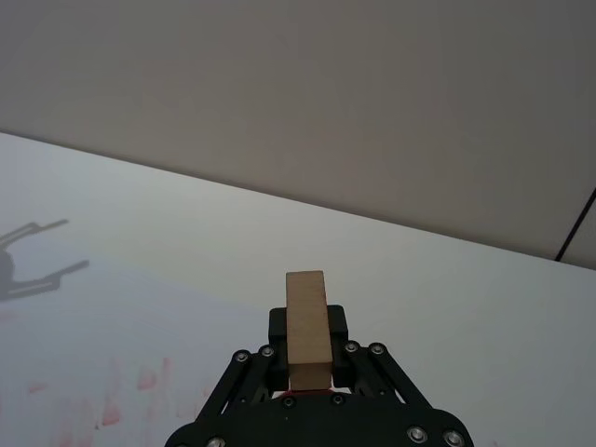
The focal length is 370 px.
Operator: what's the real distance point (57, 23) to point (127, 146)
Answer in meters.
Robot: 0.162 m
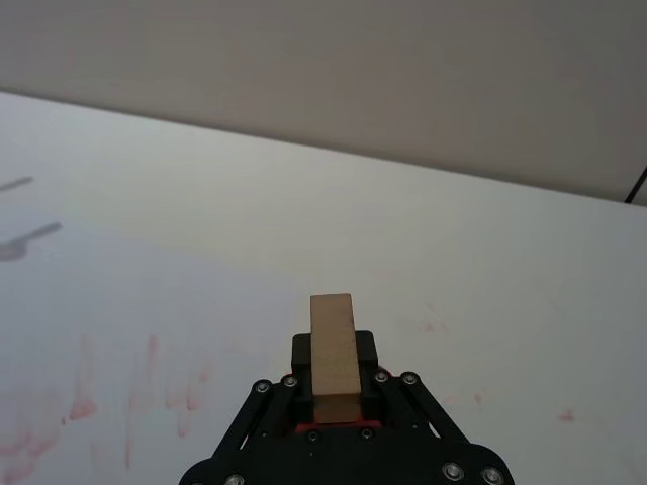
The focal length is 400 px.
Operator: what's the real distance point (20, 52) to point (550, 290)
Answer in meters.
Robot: 0.595 m
